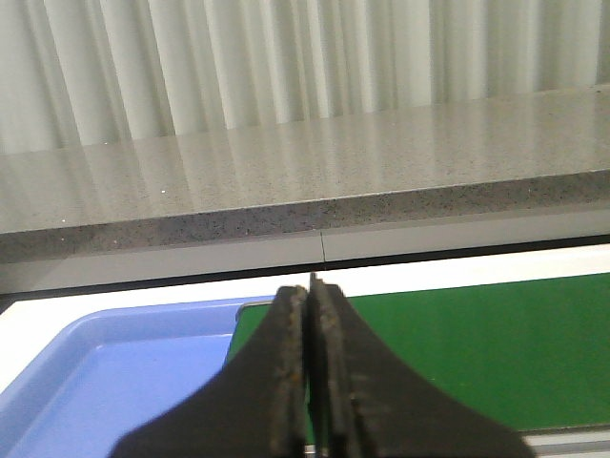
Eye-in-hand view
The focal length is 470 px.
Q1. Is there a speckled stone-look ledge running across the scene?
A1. Yes, a speckled ledge runs across the scene behind the work area.

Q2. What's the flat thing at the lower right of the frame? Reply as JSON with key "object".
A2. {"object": "dark green panel"}

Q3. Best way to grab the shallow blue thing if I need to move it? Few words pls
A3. Grip it by the raised rim.

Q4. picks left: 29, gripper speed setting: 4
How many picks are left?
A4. There are 29 picks left.

Q5. Need depth of the surface at (x=430, y=228) from the camera. Answer in millimeters. Leave out the unit.
A5. 572

Q6. I'd like the distance from the camera to the surface at (x=181, y=45). Answer in millimeters. Leave out the unit.
A6. 1039

Q7. Is the surface at (x=192, y=60) nearer the camera than the blue tray at pixel (x=106, y=382), or is it the reverse?
A7. blue tray at pixel (x=106, y=382)

